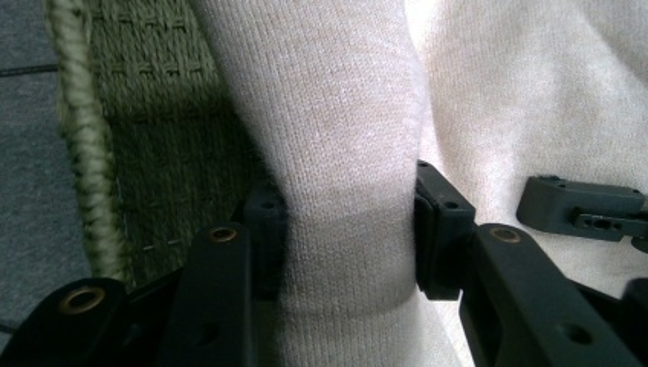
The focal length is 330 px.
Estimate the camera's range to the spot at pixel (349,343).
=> 7.7 cm
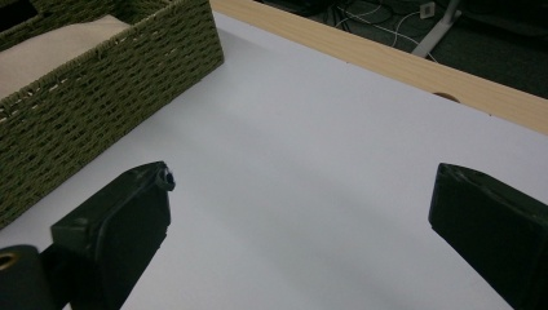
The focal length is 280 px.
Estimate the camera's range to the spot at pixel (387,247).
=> 27.4 cm
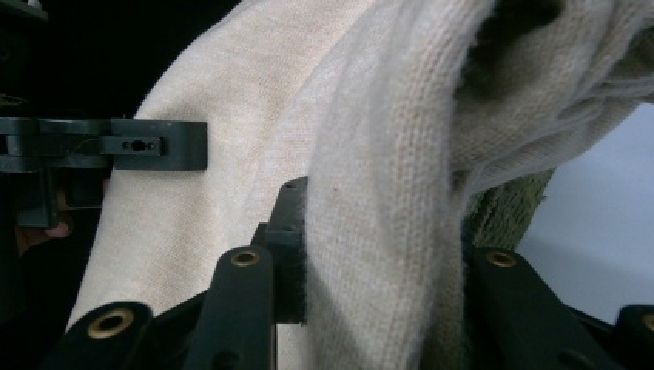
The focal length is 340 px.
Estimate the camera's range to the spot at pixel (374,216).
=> 6.2 cm
